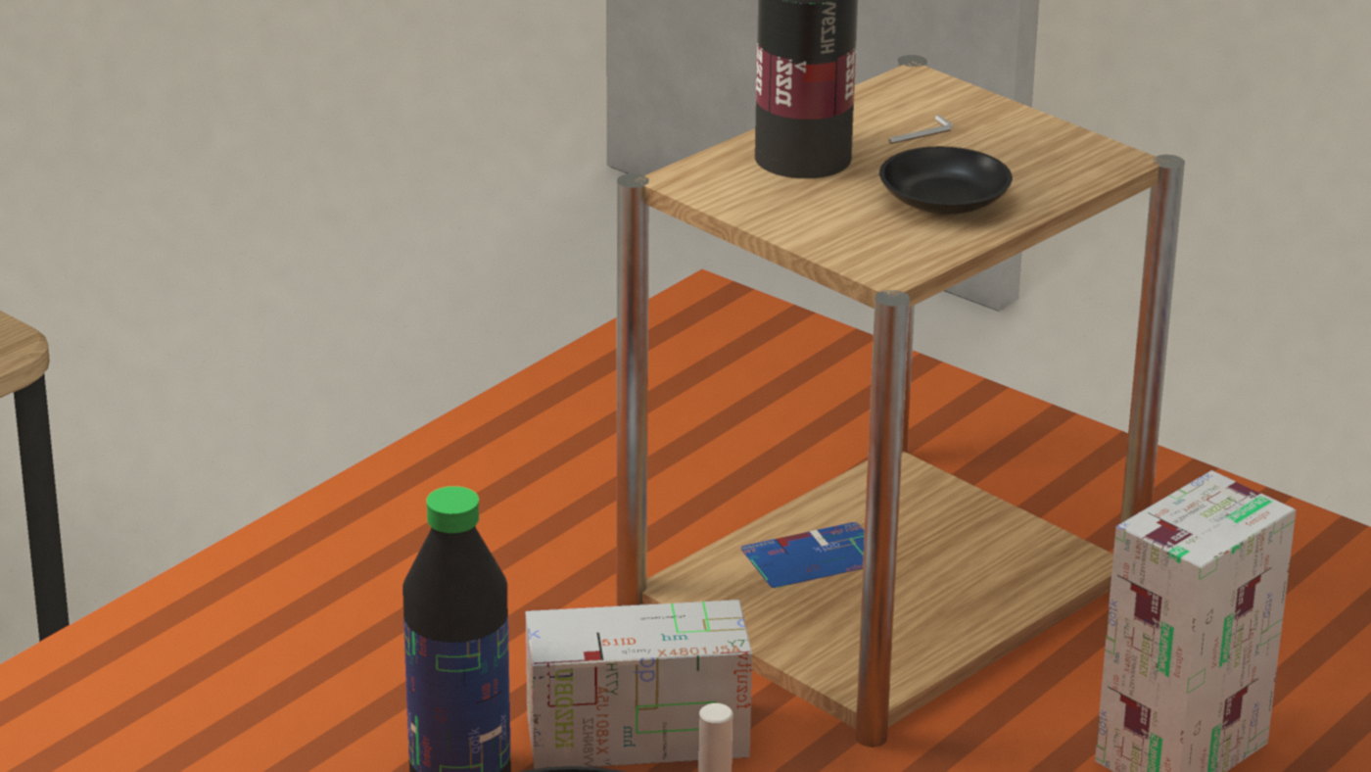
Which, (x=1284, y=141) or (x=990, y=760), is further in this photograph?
(x=1284, y=141)

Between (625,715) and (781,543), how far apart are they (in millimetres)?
254

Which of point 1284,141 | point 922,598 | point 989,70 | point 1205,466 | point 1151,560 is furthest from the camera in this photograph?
point 1284,141

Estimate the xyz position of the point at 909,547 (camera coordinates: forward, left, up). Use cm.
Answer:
(217.4, -14.9, -10.7)

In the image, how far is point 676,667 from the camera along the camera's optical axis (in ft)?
6.389

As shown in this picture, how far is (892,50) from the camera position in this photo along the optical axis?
12.375 feet

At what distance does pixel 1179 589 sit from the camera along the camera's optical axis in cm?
188.3

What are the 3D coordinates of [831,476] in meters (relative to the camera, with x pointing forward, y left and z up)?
(2.275, -0.102, -0.063)

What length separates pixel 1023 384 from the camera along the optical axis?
3.677 m

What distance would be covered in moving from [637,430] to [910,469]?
27.6 centimetres

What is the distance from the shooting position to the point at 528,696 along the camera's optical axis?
78.74 inches

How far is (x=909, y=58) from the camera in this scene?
2.146 meters

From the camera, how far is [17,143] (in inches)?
165.07

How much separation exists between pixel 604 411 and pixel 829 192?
42.7 cm

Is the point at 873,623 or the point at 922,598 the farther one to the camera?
the point at 922,598

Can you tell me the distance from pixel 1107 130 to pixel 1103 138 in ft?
7.368

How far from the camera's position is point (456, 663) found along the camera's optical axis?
1894 millimetres
